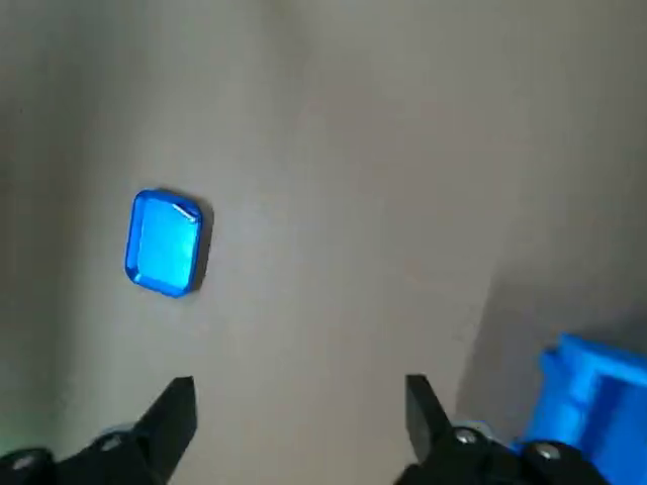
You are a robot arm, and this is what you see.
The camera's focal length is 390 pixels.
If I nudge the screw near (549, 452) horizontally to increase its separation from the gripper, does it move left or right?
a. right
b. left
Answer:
a
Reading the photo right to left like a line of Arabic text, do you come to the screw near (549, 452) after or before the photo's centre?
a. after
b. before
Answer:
b
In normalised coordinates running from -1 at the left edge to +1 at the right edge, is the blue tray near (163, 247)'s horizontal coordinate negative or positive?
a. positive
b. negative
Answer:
b
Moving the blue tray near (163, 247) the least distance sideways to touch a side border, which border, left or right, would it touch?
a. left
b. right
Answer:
a
